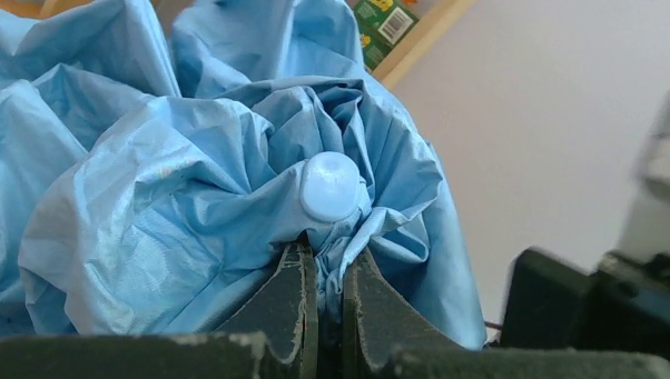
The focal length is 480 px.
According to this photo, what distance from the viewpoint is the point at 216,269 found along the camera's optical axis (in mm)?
132

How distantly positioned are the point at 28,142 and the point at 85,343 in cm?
14.8

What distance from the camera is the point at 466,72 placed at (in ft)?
2.449

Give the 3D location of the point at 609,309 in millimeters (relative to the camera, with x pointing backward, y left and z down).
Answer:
(-147, -84, 37)

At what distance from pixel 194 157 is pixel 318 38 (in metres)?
0.068

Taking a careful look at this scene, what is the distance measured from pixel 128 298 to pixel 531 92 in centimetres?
72.6

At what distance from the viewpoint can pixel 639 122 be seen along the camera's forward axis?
70.3 centimetres

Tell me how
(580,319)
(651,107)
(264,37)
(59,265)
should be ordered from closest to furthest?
(59,265) → (580,319) → (264,37) → (651,107)

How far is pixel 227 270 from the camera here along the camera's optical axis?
132 mm

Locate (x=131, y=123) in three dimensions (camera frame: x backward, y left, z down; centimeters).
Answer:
(-13.0, 5.5, -1.8)

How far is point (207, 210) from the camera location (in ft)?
0.432

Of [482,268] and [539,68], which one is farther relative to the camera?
[482,268]

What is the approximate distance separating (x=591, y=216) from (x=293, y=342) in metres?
0.803

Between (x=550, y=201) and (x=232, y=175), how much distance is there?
2.421ft

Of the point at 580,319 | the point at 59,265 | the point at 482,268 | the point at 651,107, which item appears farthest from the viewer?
the point at 482,268

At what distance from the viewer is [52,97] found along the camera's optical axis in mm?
166

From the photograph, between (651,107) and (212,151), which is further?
(651,107)

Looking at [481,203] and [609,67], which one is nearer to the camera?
[609,67]

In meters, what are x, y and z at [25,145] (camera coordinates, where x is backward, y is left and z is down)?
(-0.154, 0.100, -0.014)

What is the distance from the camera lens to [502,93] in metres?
0.742

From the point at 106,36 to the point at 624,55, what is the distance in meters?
0.729

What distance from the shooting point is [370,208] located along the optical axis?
0.436 ft

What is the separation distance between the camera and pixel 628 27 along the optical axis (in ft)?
2.208
